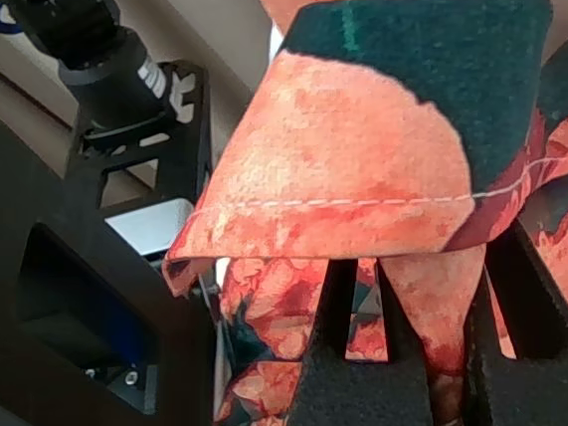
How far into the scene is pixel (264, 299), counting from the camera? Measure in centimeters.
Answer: 50.3 cm
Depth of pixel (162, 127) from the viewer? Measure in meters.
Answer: 0.683 m
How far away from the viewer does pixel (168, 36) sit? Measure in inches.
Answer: 43.8 in
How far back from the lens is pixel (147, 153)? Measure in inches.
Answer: 26.4 in
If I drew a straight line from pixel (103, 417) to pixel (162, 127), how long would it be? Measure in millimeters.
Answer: 368 mm
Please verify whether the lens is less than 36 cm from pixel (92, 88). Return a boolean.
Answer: false
